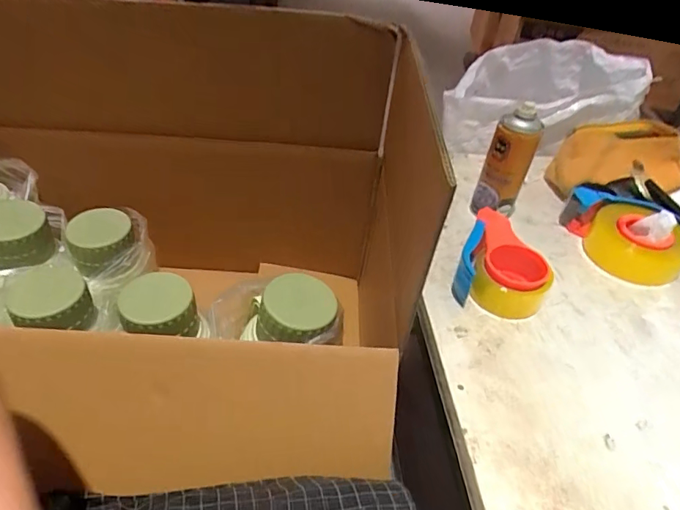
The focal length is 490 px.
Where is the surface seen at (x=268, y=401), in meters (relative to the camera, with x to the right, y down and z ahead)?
(-0.077, 0.157, 0.520)

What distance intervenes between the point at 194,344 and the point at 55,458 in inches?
7.40

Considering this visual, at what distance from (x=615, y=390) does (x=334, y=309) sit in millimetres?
330

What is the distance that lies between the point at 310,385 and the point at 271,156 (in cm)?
45.1

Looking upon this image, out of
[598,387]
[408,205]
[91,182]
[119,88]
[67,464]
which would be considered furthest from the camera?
[91,182]

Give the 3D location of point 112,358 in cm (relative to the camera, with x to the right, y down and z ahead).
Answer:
(-24.1, 11.0, 50.2)

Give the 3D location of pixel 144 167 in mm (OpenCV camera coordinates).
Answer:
(-364, -163, 887)

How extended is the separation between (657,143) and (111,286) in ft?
3.02

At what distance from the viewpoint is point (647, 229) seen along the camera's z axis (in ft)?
2.37

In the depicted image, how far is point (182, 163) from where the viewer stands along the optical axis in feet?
2.83

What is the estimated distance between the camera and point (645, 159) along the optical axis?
2.834 feet

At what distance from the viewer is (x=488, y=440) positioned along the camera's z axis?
51.2cm

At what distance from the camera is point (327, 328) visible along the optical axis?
0.57m

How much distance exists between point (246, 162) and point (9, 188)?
18.17 inches

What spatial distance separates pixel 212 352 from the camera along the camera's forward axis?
1.663 ft

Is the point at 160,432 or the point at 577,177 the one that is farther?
the point at 577,177

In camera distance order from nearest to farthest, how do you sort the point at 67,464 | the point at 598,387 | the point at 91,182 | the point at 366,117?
the point at 67,464 < the point at 598,387 < the point at 91,182 < the point at 366,117

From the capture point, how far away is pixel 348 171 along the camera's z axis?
0.91 meters

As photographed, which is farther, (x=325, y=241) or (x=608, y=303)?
(x=325, y=241)

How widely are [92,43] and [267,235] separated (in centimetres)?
52.7

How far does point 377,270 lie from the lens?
0.95m

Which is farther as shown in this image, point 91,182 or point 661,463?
point 91,182

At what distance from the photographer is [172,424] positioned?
0.52m
